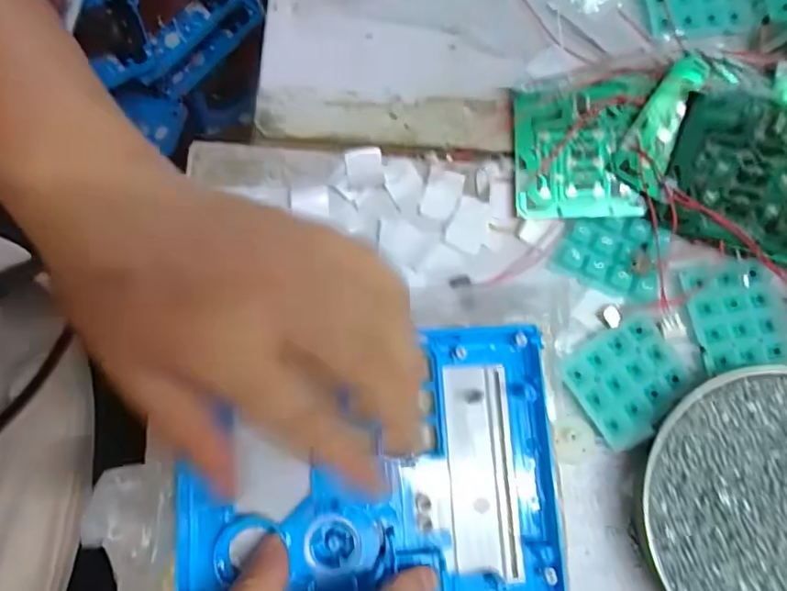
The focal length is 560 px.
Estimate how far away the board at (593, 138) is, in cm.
30.4
